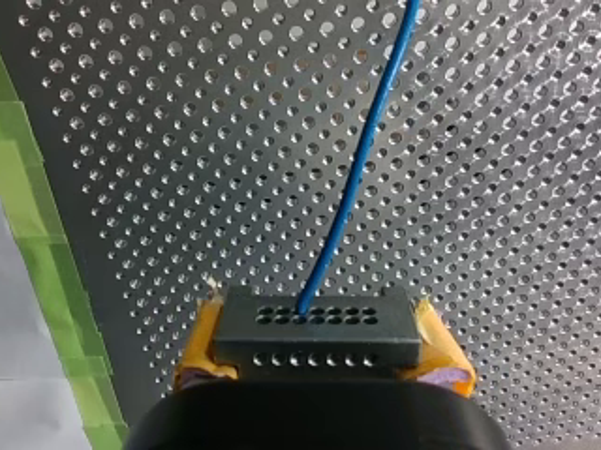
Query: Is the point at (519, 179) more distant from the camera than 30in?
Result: No.
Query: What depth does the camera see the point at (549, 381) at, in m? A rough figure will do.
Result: 0.53m.
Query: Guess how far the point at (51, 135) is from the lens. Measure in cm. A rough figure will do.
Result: 41cm.
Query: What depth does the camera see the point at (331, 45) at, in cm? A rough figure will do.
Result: 37cm.
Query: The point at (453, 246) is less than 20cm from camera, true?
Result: No.
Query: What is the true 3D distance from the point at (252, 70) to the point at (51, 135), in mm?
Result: 151mm.
